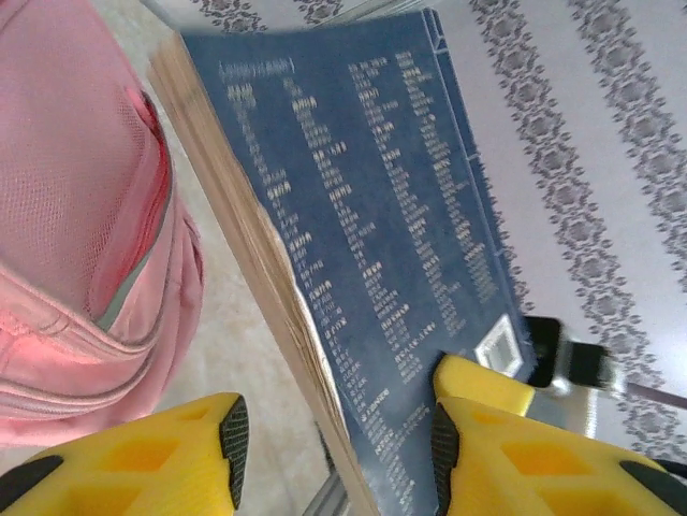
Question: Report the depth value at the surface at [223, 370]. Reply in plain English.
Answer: The surface at [223, 370] sits 48.0 centimeters from the camera.

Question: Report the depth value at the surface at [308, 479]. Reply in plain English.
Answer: The surface at [308, 479] sits 58.4 centimeters from the camera.

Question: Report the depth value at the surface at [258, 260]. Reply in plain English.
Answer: The surface at [258, 260] sits 12.5 centimeters from the camera.

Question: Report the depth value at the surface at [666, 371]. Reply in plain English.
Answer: The surface at [666, 371] sits 61.5 centimeters from the camera.

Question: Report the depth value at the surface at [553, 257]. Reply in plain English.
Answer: The surface at [553, 257] sits 66.3 centimeters from the camera.

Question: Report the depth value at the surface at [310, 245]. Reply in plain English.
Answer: The surface at [310, 245] sits 13.1 centimeters from the camera.

